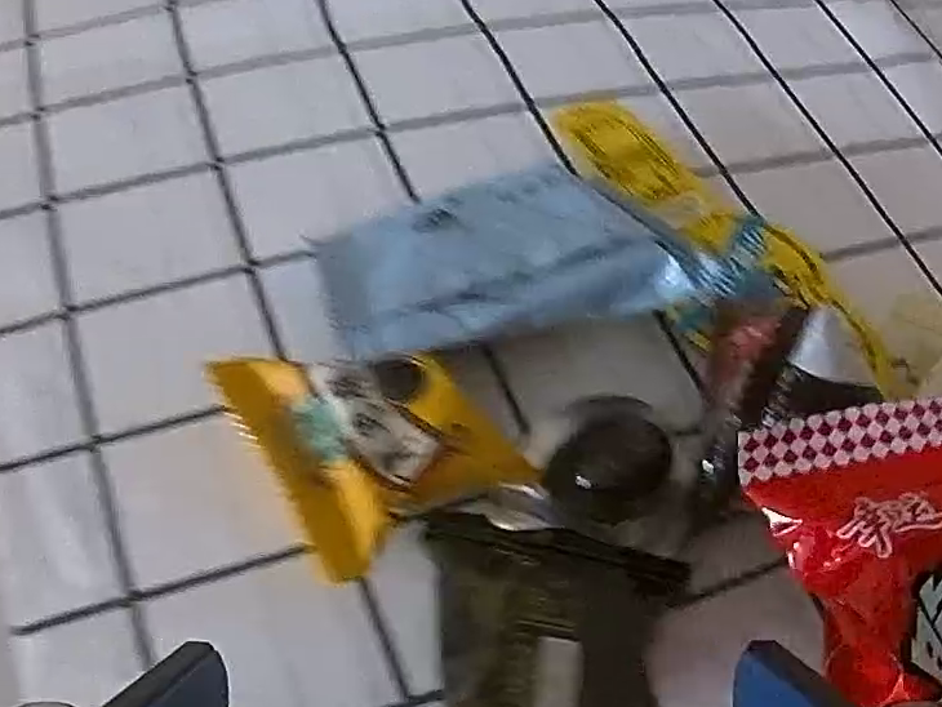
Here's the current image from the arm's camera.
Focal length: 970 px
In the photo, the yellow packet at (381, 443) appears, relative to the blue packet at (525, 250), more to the left.
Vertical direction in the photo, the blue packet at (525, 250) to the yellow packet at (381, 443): down.
